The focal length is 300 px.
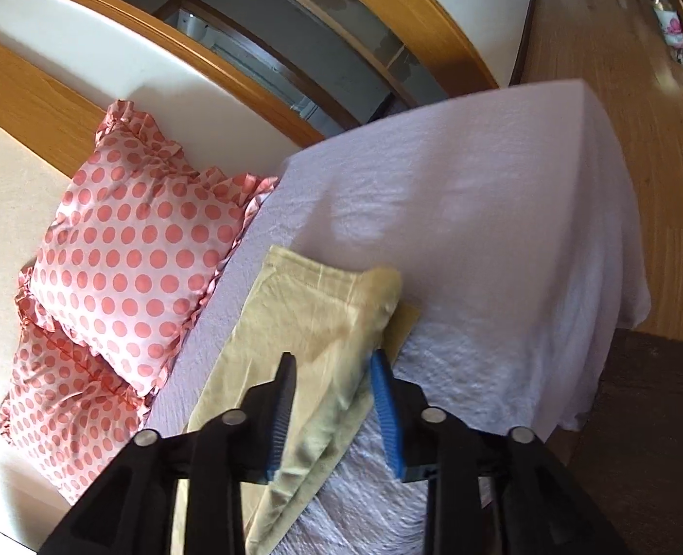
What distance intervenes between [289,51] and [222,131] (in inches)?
77.09

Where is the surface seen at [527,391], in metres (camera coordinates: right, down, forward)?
(0.063, 0.038, 0.082)

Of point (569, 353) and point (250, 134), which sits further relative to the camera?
point (250, 134)

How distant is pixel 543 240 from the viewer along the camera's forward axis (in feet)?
0.34

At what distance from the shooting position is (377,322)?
0.437ft

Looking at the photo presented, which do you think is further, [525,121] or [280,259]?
[280,259]

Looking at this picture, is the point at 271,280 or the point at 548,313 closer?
the point at 548,313

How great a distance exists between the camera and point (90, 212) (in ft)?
1.22

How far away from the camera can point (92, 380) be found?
46.4cm

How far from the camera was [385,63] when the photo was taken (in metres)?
1.19

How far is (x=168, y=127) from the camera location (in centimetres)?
52.6

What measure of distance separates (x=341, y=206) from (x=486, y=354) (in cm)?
18.4

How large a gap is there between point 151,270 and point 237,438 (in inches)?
16.29

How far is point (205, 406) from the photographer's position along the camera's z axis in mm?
232

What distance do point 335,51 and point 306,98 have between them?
532 millimetres

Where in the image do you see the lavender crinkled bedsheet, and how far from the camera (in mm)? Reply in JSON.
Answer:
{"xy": [456, 172], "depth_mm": 165}

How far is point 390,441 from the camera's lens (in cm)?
7.6

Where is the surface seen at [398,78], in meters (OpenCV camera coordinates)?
(0.294, -1.004, 1.248)

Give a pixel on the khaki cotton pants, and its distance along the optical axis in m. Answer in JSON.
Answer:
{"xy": [374, 304], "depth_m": 0.136}
